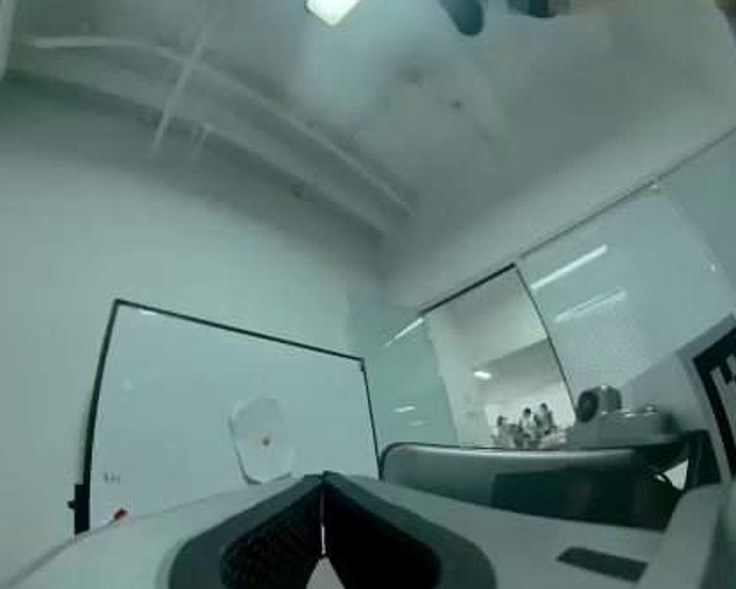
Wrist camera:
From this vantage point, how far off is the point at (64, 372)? 0.59m.
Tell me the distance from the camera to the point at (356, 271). 2.61m.
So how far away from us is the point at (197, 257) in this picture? 1.35m.
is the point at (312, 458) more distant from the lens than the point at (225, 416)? Yes.
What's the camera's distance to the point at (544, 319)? 1.82m.
